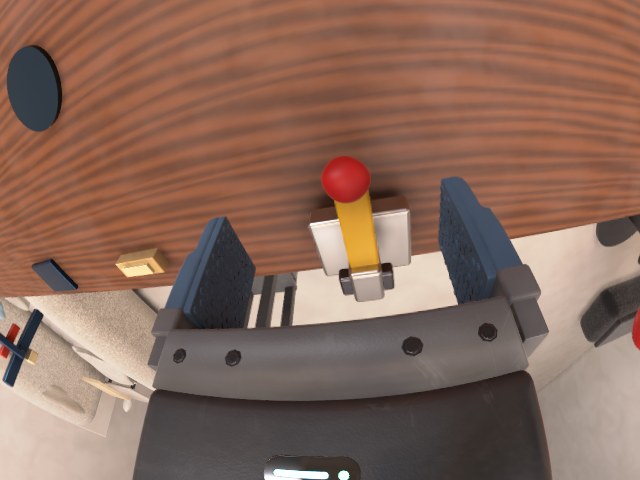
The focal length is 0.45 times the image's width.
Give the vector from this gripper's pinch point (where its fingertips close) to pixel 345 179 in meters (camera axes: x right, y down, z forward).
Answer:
(0.003, -0.020, -0.014)

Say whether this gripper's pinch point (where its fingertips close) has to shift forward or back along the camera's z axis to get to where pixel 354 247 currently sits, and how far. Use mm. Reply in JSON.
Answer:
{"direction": "forward", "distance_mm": 31}

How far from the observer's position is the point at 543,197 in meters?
0.192

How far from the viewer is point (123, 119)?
158mm

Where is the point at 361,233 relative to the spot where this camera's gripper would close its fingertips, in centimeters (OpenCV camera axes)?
(1.5, 0.2, 2.5)

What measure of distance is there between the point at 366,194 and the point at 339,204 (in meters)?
0.015

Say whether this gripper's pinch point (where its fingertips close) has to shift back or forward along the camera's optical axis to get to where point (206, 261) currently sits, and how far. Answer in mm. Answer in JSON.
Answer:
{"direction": "back", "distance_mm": 24}

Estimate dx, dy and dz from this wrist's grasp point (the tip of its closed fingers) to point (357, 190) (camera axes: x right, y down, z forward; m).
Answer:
(0.008, -0.016, -0.010)

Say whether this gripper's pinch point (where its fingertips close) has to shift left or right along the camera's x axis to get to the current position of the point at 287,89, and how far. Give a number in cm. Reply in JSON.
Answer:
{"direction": "left", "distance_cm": 2.6}

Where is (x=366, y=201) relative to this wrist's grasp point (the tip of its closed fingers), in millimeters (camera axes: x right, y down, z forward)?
(16, -14, 12)

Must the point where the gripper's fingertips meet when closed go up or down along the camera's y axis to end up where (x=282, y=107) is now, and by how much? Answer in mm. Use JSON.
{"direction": "up", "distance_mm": 74}

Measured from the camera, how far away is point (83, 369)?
182.2 centimetres

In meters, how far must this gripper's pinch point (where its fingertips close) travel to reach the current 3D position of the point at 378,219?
0.060

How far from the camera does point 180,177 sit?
194mm

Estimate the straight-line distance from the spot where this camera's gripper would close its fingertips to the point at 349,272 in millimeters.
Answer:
48

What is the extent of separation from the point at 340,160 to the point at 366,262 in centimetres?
7.0

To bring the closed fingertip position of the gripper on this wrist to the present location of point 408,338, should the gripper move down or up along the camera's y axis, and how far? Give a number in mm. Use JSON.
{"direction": "down", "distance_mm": 27}

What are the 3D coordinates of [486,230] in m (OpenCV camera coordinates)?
(0.054, -0.003, 0.083)

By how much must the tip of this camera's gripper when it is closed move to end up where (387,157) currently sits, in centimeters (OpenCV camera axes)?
(3.6, -4.9, 4.9)
